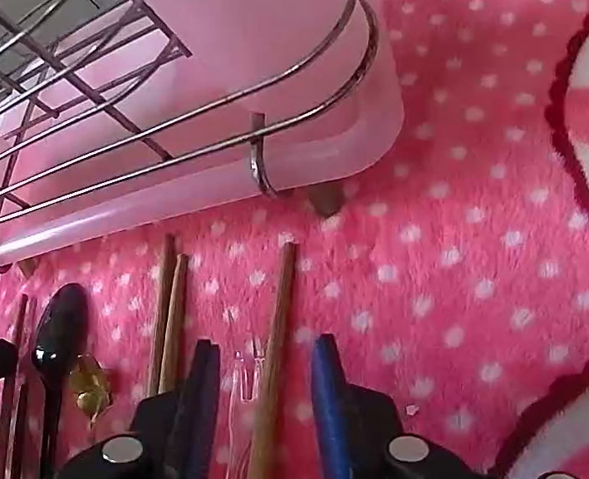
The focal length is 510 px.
Estimate the camera's range to the spot at pixel (538, 206). No need to be exact.
=> 161 mm
Estimate the camera's range to the spot at pixel (353, 64). No need to be exact.
=> 162 mm
Estimate the camera's range to the spot at pixel (139, 474). No need to be exact.
=> 75 mm
Estimate the camera's range to the spot at pixel (224, 180). No need to be exact.
=> 185 mm
Estimate the camera's range to the spot at pixel (257, 62). No need to be exact.
=> 150 mm
Estimate the camera's range to the spot at pixel (449, 22). No need to be exact.
=> 209 mm
